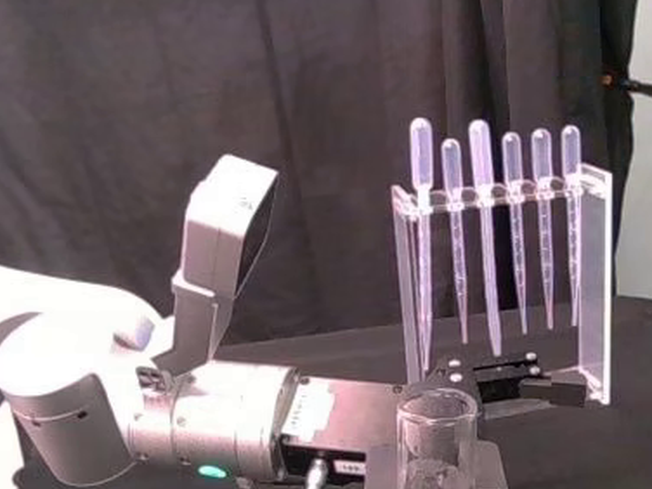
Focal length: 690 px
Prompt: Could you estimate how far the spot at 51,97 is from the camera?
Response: 117.9 cm.

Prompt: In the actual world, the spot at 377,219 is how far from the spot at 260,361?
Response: 54.5 cm.

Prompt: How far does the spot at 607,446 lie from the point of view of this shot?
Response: 49.3 cm.

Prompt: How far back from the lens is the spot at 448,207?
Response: 49.6 cm.

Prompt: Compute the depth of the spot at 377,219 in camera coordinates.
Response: 120.2 cm.

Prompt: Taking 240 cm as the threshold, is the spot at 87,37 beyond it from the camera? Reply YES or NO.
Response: NO.

